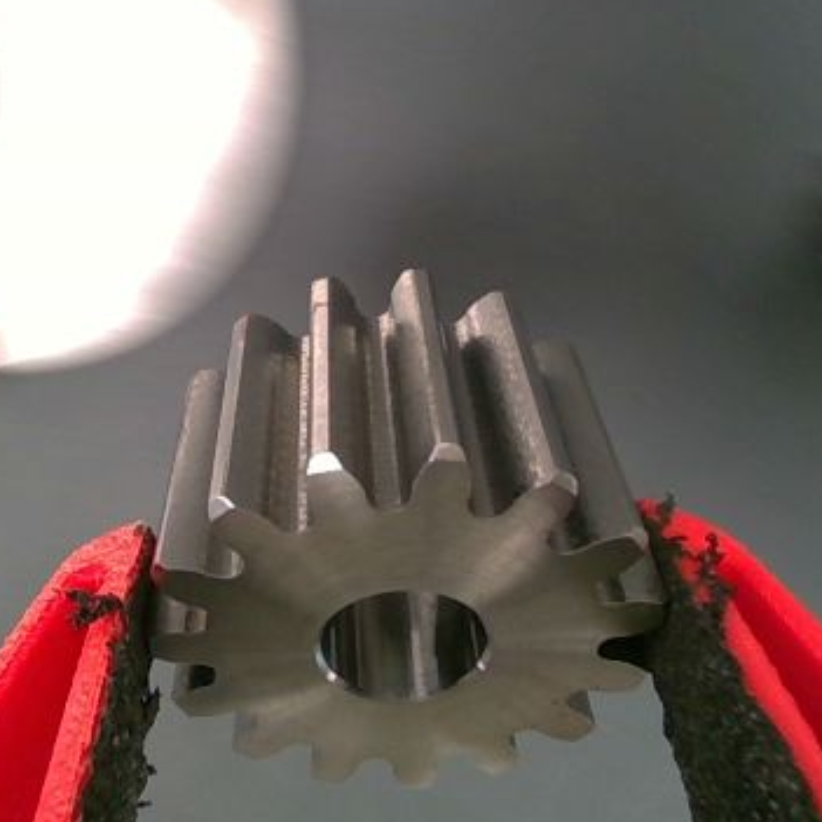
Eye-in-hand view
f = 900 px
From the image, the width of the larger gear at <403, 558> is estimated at 4.3 centimetres.
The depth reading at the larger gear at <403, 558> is 7.9 centimetres.
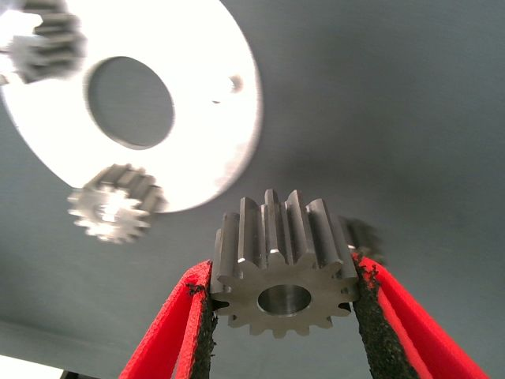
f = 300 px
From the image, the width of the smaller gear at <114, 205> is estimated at 4.6 centimetres.
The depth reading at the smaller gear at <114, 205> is 16.4 centimetres.
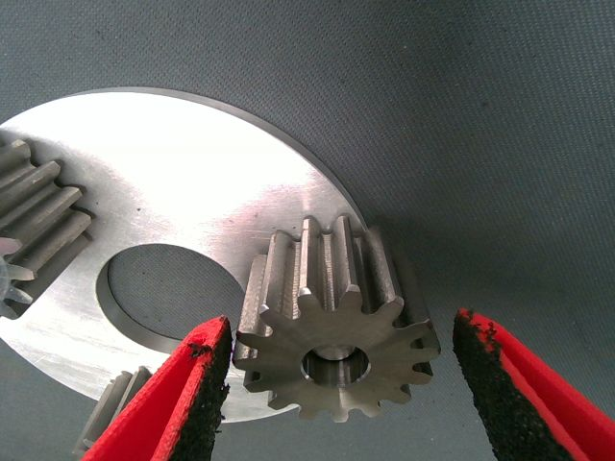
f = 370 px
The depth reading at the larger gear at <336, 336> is 8.0 centimetres.
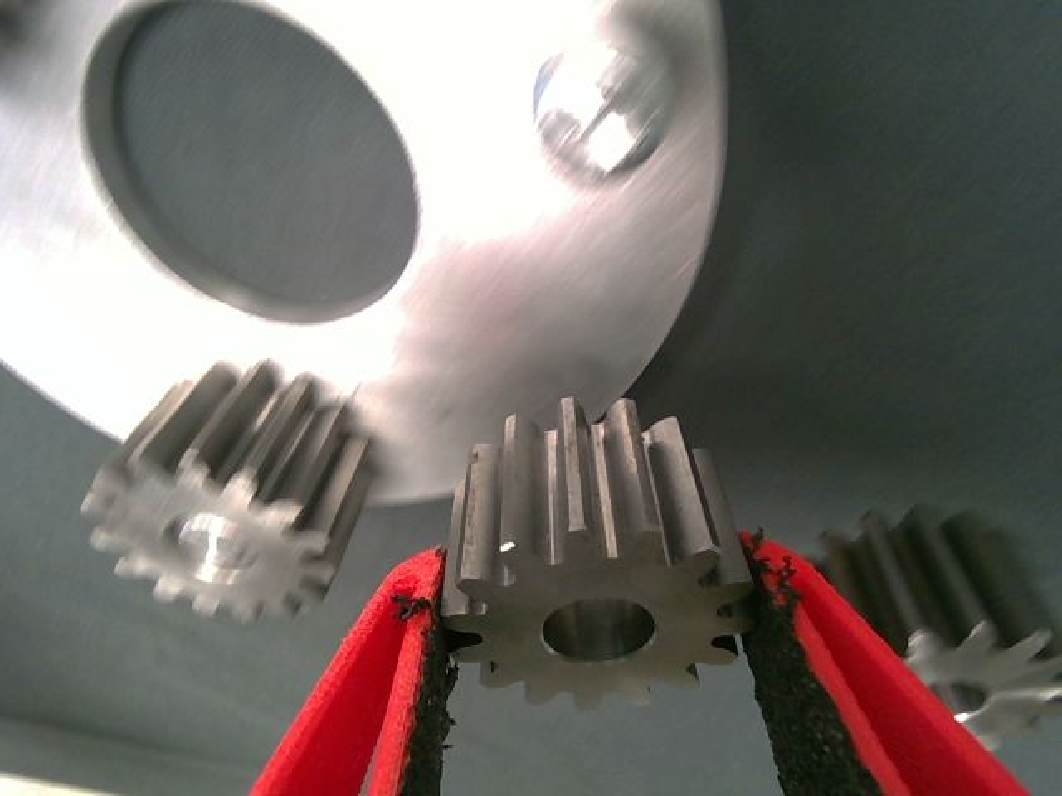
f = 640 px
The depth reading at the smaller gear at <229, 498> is 10.1 centimetres.
